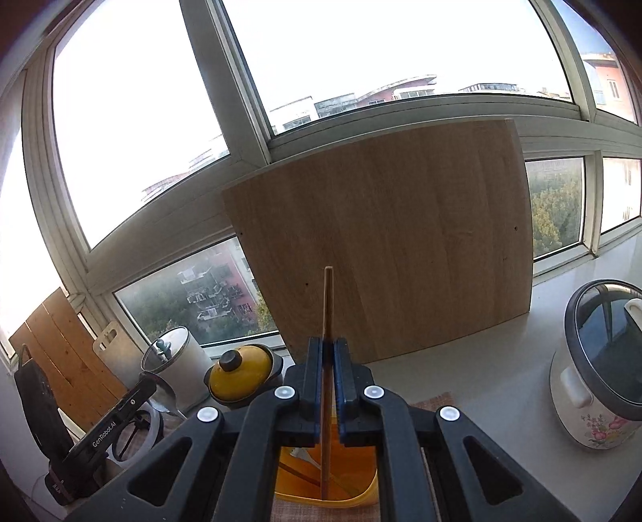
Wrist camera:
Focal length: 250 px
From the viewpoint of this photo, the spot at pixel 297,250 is forty-two centimetres away.
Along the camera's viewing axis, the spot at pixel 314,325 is forty-seven centimetres out.
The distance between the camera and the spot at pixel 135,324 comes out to sixty-eight centimetres.
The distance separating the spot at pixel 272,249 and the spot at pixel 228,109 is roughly twenty-seven centimetres.
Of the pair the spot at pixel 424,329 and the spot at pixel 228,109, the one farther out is the spot at pixel 424,329.
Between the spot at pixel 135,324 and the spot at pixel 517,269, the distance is one hundred twelve centimetres.
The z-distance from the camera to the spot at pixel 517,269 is thirty-nine centimetres.
